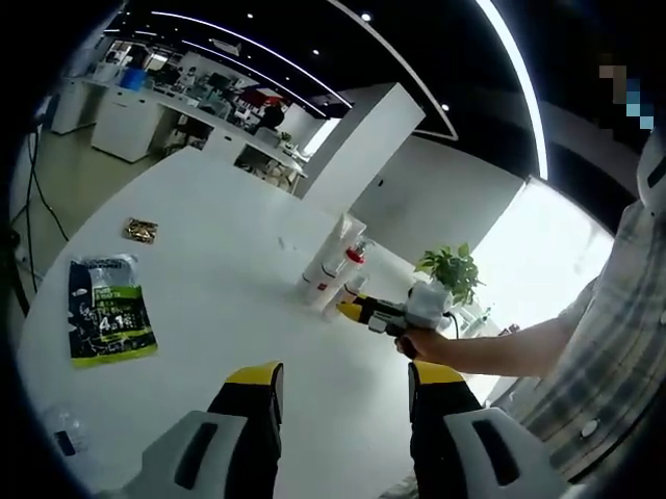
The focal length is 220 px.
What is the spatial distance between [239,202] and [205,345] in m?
0.502

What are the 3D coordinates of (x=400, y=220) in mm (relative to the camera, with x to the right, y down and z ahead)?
(849, -628, 3131)

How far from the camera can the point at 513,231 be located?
6.506ft

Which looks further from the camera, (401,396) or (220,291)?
(401,396)

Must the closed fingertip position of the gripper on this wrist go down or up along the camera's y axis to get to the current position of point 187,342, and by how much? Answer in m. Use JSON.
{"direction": "down", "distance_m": 0.041}

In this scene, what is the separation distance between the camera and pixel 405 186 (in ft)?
10.546

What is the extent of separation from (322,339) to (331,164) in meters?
2.583

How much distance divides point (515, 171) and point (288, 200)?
2.887 m

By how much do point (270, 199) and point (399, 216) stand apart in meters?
2.647

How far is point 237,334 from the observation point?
0.859 ft

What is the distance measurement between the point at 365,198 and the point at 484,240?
215.7cm

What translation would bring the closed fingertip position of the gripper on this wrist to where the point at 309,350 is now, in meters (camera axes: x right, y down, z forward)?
(-0.049, 0.088, 0.202)

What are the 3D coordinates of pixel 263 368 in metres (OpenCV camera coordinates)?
(-0.040, 0.053, 0.097)

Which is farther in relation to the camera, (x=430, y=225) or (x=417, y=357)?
(x=430, y=225)

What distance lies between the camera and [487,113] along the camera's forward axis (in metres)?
1.747

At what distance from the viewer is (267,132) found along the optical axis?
2776 mm

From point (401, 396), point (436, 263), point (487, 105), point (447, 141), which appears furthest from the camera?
point (447, 141)

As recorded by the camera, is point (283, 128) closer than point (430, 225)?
No

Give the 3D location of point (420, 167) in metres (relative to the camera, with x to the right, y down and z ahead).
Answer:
(1.242, -1.517, 3.099)

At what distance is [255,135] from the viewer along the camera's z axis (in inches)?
104.09

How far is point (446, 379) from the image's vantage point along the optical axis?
8.2 centimetres

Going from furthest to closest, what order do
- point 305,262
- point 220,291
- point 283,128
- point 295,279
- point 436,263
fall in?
point 283,128
point 436,263
point 305,262
point 295,279
point 220,291

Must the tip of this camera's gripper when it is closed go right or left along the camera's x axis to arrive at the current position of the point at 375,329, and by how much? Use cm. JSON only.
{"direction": "right", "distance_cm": 6.0}

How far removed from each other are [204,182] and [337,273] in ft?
1.664

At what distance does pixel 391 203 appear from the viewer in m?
3.320

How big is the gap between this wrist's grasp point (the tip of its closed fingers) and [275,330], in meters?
0.223

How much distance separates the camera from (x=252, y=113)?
3.544 metres
